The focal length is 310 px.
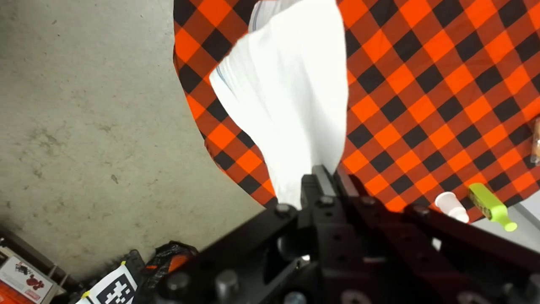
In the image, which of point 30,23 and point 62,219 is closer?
point 30,23

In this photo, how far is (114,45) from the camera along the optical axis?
119.7 cm

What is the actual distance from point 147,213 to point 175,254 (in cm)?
29.4

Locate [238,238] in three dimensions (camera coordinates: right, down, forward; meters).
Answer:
(-0.011, 0.029, 0.104)

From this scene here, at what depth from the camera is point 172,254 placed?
67.48 inches

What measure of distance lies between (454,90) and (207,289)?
2.097ft

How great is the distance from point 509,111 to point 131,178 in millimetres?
1457

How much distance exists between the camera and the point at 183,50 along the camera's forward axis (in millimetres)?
536

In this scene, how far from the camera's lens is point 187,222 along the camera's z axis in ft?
5.380

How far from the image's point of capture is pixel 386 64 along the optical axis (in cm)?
55.8

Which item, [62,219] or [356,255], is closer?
[356,255]

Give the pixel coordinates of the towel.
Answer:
[299, 85]

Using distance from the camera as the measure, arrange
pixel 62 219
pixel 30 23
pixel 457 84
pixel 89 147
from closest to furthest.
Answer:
pixel 457 84, pixel 30 23, pixel 89 147, pixel 62 219

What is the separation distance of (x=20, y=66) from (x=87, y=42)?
29.5 cm

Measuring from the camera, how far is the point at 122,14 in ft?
3.749

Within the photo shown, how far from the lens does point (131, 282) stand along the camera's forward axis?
1.696 metres

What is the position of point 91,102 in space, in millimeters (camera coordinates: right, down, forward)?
(-756, -212, 1302)

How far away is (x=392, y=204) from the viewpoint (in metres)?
0.715
